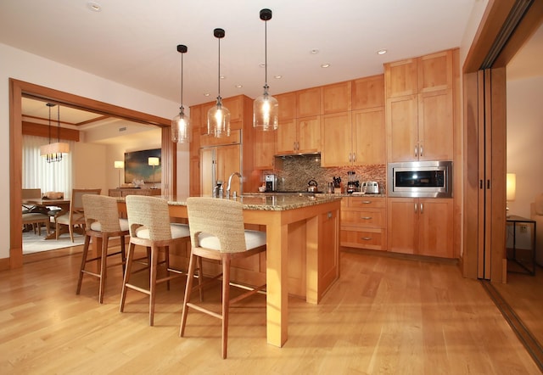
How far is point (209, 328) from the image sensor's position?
1746mm

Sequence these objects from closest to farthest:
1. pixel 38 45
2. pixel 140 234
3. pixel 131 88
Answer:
1. pixel 140 234
2. pixel 38 45
3. pixel 131 88

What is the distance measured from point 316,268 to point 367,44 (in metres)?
2.64

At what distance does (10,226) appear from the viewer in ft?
9.96

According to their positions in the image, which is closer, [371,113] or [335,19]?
[335,19]

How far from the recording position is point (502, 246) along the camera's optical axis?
2.49 m

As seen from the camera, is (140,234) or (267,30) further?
(267,30)

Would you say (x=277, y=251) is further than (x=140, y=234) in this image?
No

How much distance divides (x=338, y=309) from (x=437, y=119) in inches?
104

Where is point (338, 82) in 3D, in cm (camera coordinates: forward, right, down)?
(407, 108, -167)

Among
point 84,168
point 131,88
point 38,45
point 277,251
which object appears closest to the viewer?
point 277,251

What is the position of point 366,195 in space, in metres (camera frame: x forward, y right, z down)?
(3.63, 1.35, 0.11)

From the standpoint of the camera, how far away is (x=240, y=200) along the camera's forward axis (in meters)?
2.05

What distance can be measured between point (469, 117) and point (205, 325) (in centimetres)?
311

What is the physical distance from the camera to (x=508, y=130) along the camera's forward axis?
3.24 metres

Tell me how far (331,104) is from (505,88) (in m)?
2.16

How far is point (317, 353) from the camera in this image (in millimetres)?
1479

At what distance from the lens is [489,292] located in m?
2.28

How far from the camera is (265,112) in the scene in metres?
2.39

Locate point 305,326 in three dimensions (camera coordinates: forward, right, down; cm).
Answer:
(177, 23, 96)

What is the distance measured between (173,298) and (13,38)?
3.40 metres

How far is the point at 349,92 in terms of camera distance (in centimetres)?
399

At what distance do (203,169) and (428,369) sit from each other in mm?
4578
